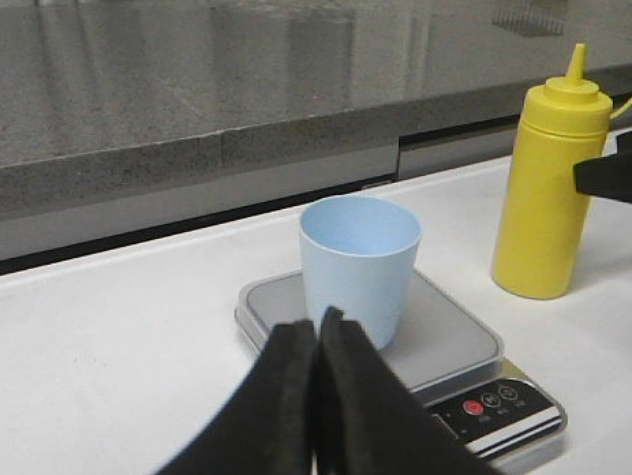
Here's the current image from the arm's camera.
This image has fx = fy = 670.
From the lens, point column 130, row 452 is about 40.4 cm away.
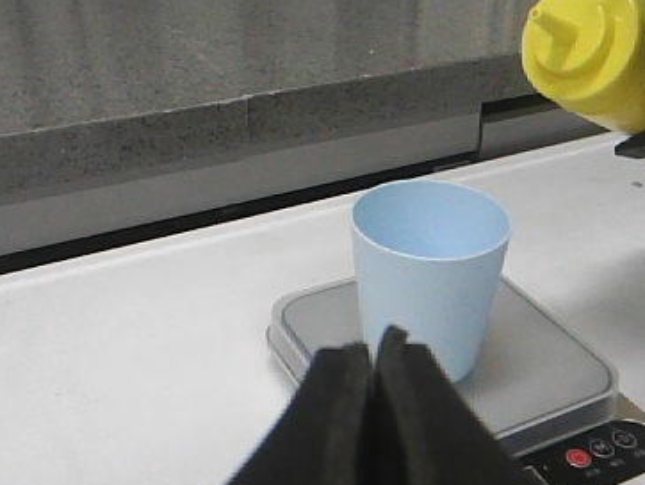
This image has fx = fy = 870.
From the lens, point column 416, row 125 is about 69.8 cm away.
